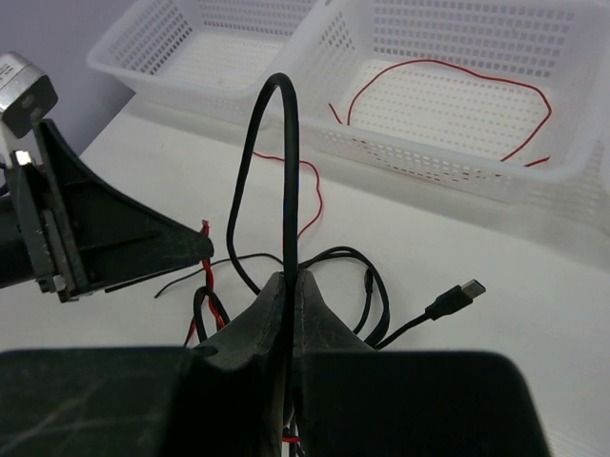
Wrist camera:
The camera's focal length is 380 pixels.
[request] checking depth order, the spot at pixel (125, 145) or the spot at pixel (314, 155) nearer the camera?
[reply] The spot at pixel (314, 155)
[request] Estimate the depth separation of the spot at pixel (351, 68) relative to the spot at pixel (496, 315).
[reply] About 194 mm
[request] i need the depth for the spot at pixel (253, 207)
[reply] About 510 mm
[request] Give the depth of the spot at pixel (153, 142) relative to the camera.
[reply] About 620 mm
